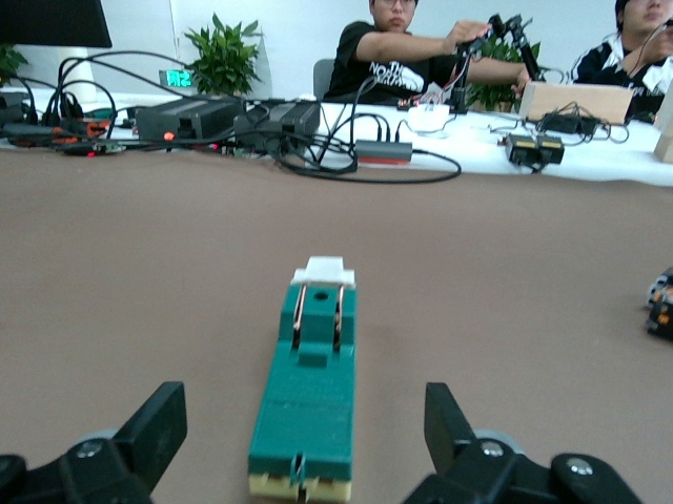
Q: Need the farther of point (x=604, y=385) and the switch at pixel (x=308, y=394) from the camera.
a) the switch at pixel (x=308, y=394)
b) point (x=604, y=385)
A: b)
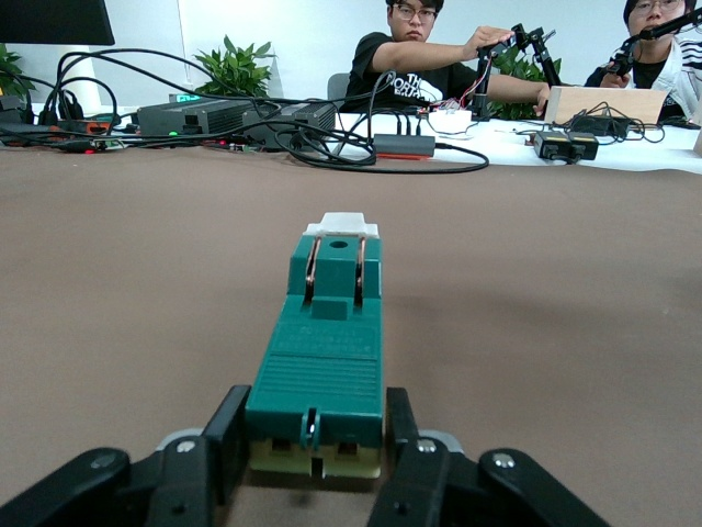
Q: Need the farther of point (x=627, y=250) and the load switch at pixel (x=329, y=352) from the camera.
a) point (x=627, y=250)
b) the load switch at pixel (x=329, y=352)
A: a)
